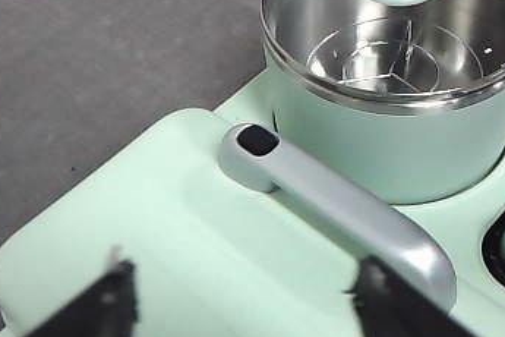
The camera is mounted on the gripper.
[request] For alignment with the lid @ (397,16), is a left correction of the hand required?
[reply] No.
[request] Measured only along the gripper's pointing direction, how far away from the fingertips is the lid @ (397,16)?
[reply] 31.5 cm.
